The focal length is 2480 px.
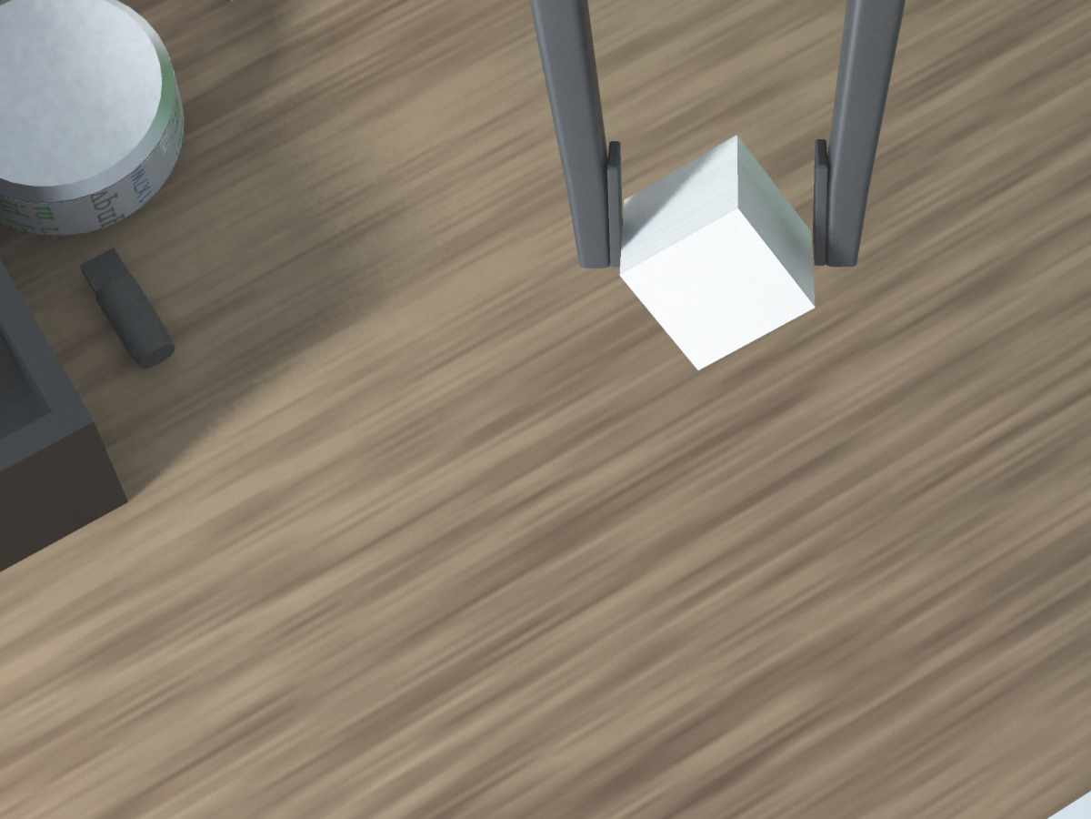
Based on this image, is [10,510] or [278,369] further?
[278,369]

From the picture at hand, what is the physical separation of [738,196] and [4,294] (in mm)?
357

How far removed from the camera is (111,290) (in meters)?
0.860

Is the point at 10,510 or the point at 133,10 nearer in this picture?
the point at 10,510

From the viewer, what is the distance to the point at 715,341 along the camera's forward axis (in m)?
0.519

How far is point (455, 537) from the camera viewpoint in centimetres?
84.2

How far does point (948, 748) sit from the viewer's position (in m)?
0.817

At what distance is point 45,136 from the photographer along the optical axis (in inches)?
33.74

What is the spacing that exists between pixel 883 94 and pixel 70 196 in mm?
428

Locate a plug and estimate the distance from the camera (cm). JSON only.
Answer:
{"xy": [128, 309], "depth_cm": 85.7}

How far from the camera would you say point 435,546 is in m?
0.841

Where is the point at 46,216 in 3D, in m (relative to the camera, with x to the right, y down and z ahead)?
(-0.173, -0.067, 0.862)

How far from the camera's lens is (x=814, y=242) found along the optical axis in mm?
517

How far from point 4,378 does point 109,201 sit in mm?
71

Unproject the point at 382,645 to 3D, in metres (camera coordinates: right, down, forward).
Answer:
(-0.054, 0.079, 0.827)

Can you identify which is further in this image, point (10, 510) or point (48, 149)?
point (48, 149)

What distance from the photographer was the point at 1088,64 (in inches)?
35.95

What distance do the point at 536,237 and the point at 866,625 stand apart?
181 millimetres
